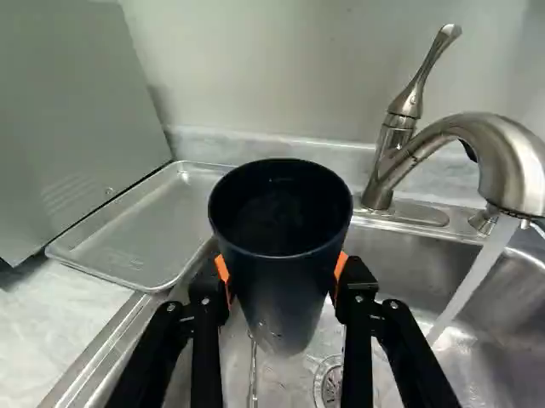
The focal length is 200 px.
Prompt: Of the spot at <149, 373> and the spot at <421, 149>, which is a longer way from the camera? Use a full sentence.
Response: Measured from the camera, the farther of the spot at <149, 373> and the spot at <421, 149> is the spot at <421, 149>.

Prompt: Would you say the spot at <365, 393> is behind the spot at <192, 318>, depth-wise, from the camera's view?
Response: No.

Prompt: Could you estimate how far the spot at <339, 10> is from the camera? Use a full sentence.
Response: The distance from the camera to the spot at <339, 10> is 0.32 meters.

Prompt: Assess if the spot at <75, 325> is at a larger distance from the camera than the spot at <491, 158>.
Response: Yes.

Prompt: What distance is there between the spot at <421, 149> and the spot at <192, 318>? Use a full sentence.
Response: As the crow flies, the spot at <421, 149> to the spot at <192, 318> is 0.29 meters.

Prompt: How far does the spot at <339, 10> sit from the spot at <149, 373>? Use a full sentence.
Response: The spot at <339, 10> lies at a distance from the spot at <149, 373> of about 0.48 meters.

